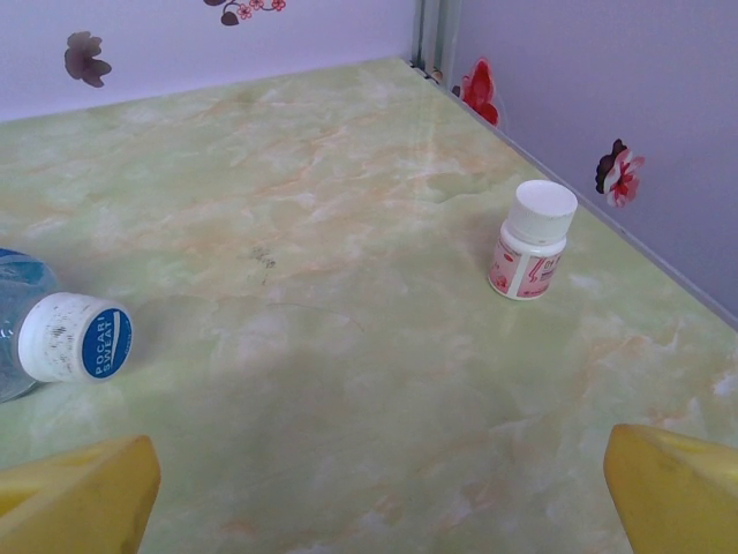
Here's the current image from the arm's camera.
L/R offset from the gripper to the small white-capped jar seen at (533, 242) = 67 mm to the right
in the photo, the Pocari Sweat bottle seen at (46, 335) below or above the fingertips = above
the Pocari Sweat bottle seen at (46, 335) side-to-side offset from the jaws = 107 mm to the left
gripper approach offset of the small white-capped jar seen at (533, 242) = 110 mm
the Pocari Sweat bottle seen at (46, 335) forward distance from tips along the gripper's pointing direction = 53 mm
